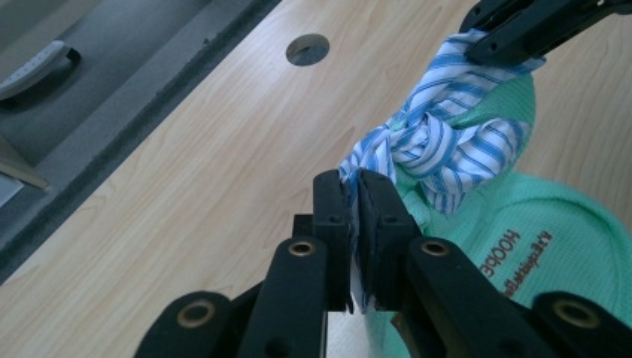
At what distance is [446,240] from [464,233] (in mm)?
145

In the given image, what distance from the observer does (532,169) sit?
0.246 metres

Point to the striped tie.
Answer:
[438, 146]

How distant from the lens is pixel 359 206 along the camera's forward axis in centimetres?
9.6

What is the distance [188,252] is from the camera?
0.896ft

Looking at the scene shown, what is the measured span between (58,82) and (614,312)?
180.0 cm

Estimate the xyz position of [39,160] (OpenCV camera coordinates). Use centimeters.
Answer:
(-102.5, -7.0, 118.8)

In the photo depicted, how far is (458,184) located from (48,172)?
1448 millimetres

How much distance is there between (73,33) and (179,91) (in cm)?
74.8

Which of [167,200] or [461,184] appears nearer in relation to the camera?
[461,184]

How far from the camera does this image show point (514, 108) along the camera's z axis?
0.137 metres

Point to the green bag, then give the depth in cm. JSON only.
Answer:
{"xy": [537, 224], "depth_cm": 22.0}

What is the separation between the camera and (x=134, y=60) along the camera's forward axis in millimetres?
1325

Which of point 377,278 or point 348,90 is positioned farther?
point 348,90

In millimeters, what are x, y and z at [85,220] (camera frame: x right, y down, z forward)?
(-223, 39, 311)

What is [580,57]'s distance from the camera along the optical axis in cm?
28.0

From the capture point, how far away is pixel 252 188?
0.289m

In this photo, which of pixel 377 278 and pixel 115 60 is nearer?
pixel 377 278

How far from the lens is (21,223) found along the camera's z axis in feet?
3.511
